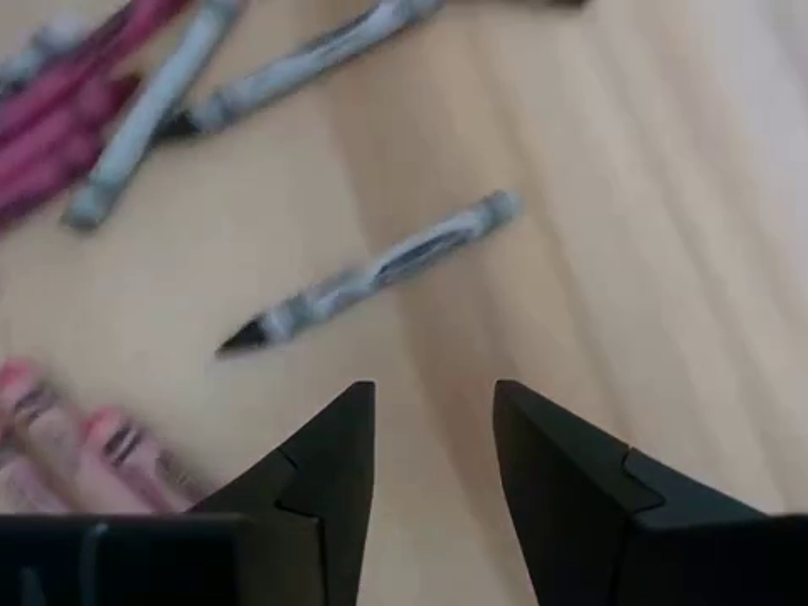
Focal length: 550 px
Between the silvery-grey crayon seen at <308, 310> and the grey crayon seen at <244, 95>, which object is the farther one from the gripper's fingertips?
the grey crayon

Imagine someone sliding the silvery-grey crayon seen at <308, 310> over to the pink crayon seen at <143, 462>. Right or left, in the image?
left

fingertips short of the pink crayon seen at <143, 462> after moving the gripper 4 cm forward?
no

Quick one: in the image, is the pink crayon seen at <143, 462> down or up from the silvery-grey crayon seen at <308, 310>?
down

